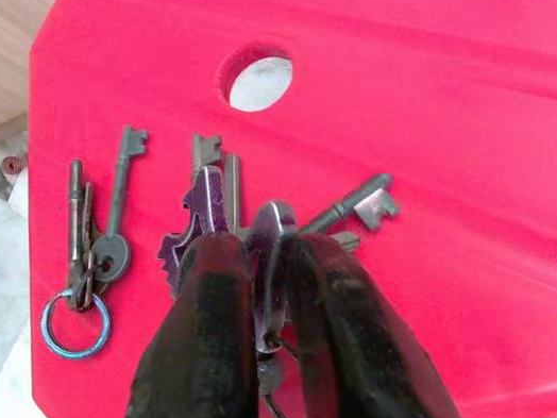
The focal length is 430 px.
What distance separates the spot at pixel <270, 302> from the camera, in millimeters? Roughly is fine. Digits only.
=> 111
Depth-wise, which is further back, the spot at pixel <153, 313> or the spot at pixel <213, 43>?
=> spot at pixel <213, 43>
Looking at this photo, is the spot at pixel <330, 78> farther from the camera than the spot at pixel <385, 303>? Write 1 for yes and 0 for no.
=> 1
